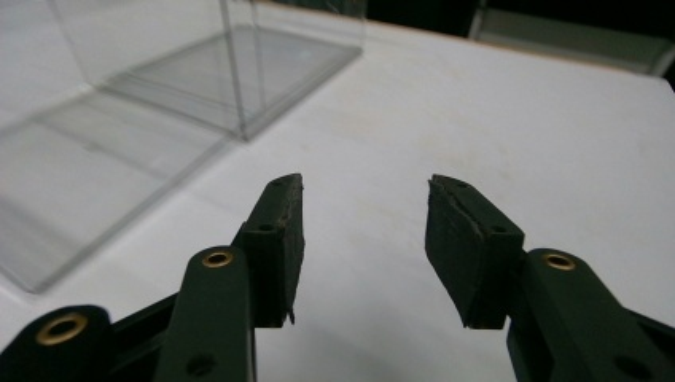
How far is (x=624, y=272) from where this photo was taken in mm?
167

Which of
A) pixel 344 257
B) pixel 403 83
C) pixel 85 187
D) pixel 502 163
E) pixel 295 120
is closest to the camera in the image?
pixel 344 257

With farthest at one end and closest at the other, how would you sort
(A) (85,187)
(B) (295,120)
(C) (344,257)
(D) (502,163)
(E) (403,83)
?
(E) (403,83) > (B) (295,120) > (D) (502,163) > (A) (85,187) > (C) (344,257)

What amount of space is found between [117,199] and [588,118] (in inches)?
13.66

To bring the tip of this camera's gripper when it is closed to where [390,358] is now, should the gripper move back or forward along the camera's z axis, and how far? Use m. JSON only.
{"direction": "forward", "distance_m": 0.021}

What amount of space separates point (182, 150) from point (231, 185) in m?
0.053

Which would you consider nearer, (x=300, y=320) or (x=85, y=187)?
(x=300, y=320)

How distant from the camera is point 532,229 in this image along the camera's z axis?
0.613 ft

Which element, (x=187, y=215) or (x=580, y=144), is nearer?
(x=187, y=215)

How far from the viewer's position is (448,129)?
0.854 feet

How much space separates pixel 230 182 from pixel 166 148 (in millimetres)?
60

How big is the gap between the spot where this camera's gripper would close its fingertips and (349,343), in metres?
0.060

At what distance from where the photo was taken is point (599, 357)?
47 mm

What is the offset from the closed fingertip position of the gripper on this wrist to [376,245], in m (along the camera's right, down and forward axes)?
(0.011, 0.021, 0.063)

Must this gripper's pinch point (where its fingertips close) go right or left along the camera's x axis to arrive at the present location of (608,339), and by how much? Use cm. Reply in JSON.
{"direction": "right", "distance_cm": 3.1}

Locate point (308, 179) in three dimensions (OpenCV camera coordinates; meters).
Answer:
(-0.018, -0.007, 0.212)

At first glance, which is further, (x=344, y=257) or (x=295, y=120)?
(x=295, y=120)

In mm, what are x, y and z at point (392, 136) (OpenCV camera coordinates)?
(40, -39, 250)

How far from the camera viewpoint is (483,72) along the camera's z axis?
34.3 centimetres

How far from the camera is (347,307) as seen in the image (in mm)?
149

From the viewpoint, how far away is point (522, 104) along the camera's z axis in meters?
0.295

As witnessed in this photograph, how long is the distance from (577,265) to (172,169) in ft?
0.694

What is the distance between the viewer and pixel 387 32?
0.421 metres

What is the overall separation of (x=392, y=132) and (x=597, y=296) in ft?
0.672

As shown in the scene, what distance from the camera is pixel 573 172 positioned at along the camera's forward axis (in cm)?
22.6

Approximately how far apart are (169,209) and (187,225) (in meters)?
0.017

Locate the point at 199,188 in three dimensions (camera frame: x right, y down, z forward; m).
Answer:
(-0.080, -0.001, 0.202)
